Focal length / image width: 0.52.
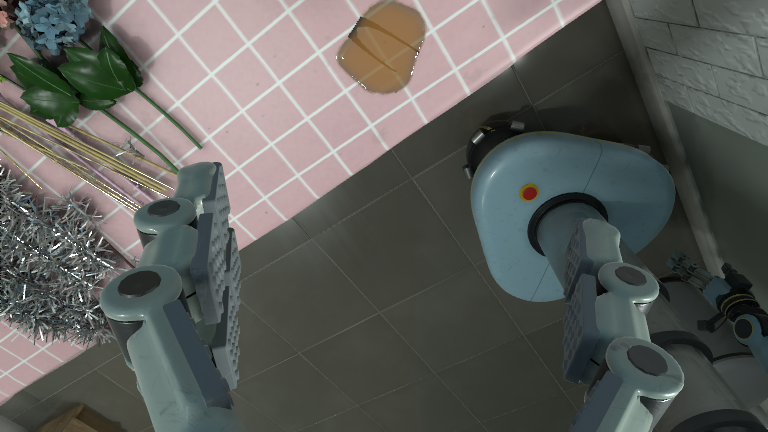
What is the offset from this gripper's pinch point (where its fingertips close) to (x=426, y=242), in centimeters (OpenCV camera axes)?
(13.9, 8.6, 124.7)

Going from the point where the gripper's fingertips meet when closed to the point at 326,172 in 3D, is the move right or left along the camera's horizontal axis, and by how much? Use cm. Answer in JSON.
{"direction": "left", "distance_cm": 6.9}

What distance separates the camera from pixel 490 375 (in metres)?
1.716

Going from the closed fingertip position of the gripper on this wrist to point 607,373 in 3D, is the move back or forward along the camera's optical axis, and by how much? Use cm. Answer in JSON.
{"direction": "back", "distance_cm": 5.9}

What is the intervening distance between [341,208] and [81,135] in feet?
3.008

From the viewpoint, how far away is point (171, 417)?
6.5 cm

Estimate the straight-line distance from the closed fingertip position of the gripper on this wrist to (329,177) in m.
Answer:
0.321

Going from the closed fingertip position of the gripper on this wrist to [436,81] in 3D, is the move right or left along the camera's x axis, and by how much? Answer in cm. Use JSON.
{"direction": "right", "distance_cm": 4.6}

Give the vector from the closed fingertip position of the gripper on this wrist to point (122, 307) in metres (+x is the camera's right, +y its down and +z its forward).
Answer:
(-0.056, 0.013, -0.067)

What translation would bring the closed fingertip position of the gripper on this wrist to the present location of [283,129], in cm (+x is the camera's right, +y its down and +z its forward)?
(-11.1, -9.5, 28.5)

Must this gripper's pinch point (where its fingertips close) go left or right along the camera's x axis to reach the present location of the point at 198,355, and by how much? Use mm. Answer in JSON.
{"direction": "left", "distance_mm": 38}

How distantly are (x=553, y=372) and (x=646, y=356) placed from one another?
6.033 feet

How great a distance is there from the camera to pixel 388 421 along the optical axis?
74.41 inches

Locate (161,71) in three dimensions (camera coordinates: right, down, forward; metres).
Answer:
(-0.219, -0.142, 0.404)

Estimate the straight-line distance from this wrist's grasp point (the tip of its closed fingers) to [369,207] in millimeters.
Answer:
1187

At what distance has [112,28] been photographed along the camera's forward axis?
386mm

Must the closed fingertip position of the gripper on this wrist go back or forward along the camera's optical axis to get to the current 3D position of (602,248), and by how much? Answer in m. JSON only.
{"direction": "back", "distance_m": 0.022}

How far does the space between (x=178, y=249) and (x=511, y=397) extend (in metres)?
1.955

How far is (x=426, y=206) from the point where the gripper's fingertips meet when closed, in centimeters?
118.6

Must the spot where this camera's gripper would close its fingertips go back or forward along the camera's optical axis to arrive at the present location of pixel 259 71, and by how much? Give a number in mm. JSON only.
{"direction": "forward", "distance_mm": 256}
